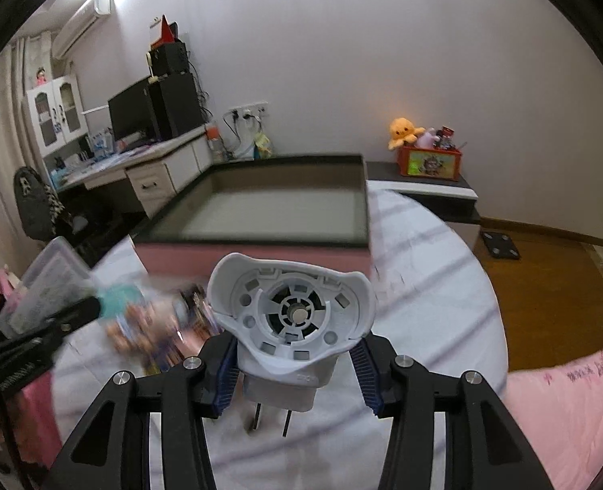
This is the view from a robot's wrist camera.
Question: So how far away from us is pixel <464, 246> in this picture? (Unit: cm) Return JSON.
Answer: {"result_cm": 25.4}

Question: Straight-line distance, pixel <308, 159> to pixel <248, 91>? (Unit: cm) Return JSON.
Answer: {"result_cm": 113.3}

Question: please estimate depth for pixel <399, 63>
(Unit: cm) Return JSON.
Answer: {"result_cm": 94.0}

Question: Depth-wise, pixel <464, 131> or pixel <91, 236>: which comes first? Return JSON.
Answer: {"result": "pixel <464, 131>"}

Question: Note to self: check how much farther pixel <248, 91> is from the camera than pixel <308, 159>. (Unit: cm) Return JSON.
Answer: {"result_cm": 80.5}

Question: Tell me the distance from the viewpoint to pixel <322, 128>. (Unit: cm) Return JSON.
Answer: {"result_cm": 126.6}

